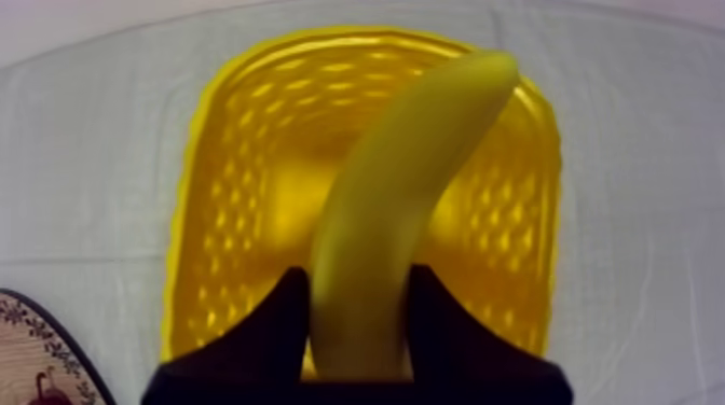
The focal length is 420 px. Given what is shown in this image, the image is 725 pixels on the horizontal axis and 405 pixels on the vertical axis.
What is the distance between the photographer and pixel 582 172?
0.298 meters

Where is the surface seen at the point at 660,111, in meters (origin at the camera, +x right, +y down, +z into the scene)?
(0.257, -0.083, 0.307)

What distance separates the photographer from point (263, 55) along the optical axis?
0.194 metres

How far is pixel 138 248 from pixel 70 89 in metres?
0.170

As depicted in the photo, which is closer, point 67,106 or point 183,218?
point 183,218

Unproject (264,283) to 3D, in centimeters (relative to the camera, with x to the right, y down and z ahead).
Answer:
(-7.2, 5.3, 26.6)

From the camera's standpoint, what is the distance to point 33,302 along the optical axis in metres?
0.273

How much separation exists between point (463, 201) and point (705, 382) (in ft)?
1.010

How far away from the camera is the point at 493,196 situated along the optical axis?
0.752 feet

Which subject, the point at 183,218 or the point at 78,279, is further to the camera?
the point at 78,279

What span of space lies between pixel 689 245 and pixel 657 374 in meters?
0.117

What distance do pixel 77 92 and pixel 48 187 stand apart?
9.0cm

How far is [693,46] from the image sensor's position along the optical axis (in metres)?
0.319

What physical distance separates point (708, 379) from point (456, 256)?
0.298 m

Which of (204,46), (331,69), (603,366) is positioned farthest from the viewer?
(204,46)

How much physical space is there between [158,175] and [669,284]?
426mm

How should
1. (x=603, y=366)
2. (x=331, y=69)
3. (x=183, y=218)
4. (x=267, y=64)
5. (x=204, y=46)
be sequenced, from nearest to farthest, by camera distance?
(x=183, y=218)
(x=267, y=64)
(x=331, y=69)
(x=603, y=366)
(x=204, y=46)

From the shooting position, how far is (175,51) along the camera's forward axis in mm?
304

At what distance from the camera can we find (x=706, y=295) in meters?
0.287

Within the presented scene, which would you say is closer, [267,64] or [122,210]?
[267,64]

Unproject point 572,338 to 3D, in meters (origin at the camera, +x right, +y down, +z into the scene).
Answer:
(0.150, 0.103, 0.282)

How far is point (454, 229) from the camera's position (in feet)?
0.831

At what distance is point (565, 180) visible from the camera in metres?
0.297
